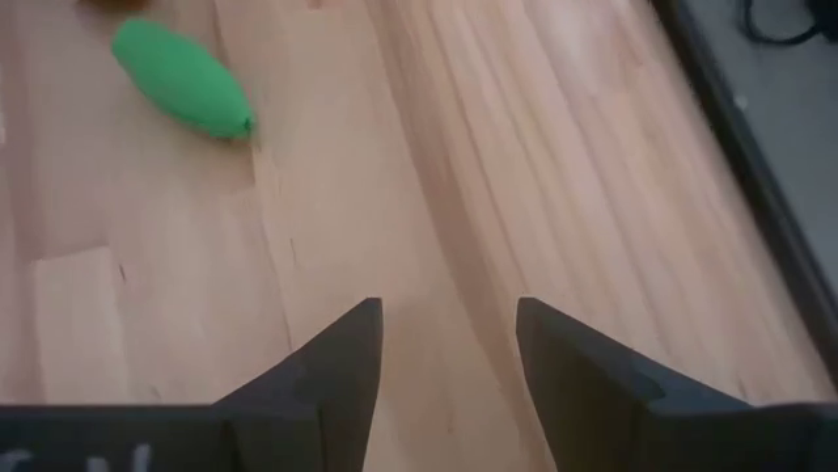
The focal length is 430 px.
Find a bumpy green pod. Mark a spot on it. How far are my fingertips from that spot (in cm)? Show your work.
Where the fingertips would meet: pixel (455, 311), depth ~ 10.9 cm
Bumpy green pod: pixel (185, 80), depth ~ 25.7 cm
Ahead = object depth - fingertip depth = 25.7 - 10.9 = 14.8 cm
Right of the fingertips ~ -15.0 cm
Down from the fingertips ~ -11.5 cm
Total distance = sqrt(ahead**2 + right**2 + down**2) = sqrt(14.8**2 + (-15.0)**2 + (-11.5)**2) = 24.0 cm
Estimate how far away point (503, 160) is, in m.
0.328
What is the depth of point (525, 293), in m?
0.304
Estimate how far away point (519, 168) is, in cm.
32.8
